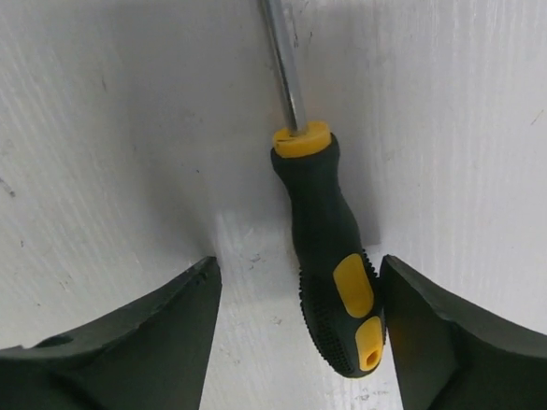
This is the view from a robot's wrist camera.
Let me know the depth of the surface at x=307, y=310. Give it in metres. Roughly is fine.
0.14 metres

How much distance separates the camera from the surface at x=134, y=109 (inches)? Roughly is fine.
5 inches

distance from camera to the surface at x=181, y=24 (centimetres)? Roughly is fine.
11 centimetres

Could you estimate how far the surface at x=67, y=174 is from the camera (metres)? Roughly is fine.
0.13 metres

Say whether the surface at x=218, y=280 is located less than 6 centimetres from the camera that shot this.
no

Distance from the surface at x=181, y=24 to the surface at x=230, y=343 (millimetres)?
128 millimetres

